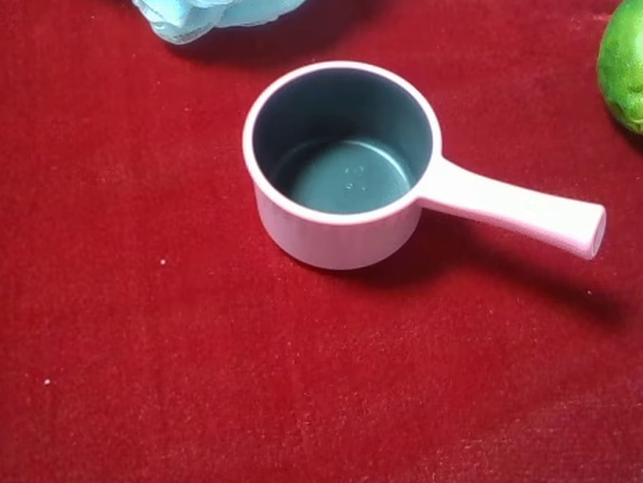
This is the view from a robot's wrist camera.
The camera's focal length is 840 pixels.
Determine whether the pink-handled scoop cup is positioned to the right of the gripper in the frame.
Yep.
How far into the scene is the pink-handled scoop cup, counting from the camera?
423 mm.
